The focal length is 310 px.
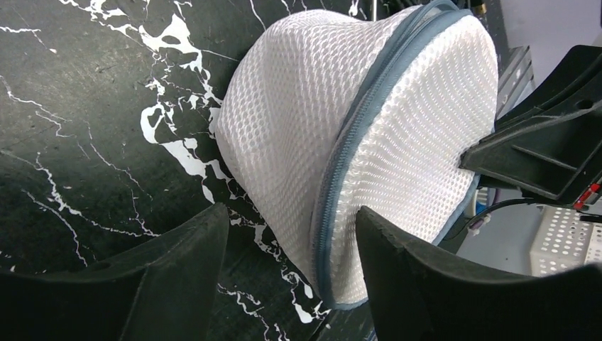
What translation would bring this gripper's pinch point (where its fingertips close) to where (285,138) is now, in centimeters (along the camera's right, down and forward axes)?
(-0.2, -3.4, -0.5)

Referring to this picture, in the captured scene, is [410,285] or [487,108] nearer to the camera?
[410,285]

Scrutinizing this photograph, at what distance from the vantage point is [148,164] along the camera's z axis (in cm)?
17.0

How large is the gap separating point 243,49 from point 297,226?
0.415ft

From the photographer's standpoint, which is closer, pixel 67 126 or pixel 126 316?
pixel 126 316

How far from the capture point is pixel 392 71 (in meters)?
0.112

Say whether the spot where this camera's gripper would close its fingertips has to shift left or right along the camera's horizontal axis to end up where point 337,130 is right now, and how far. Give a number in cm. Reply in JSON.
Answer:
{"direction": "right", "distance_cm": 1.9}

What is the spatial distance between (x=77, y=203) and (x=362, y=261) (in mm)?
141

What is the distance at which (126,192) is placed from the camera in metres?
0.164

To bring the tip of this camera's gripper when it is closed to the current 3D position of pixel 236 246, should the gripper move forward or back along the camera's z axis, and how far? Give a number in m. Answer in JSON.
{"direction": "forward", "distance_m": 0.057}

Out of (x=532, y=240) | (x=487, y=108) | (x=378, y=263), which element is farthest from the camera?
(x=532, y=240)

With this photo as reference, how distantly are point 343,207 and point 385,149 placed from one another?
31 mm

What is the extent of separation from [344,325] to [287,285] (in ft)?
0.290

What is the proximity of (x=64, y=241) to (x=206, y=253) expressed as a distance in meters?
0.087

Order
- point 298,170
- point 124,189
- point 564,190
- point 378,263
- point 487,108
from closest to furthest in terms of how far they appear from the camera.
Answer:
point 378,263
point 298,170
point 124,189
point 487,108
point 564,190

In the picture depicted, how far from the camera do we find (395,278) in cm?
9.1

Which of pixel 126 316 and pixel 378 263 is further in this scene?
pixel 378 263

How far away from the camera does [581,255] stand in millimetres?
552

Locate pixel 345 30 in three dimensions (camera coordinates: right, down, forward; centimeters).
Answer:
(2.2, -6.4, 13.7)

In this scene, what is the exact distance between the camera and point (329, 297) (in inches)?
5.45

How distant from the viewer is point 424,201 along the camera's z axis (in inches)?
7.55

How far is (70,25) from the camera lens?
0.476ft

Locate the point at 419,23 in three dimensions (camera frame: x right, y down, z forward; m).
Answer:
(0.049, -0.059, 0.120)

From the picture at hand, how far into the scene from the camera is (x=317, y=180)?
0.130m

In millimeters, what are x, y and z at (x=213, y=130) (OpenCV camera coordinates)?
(-51, -27, 192)

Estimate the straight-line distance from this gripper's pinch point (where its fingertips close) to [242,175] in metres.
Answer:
0.035

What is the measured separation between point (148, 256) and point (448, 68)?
0.450 feet
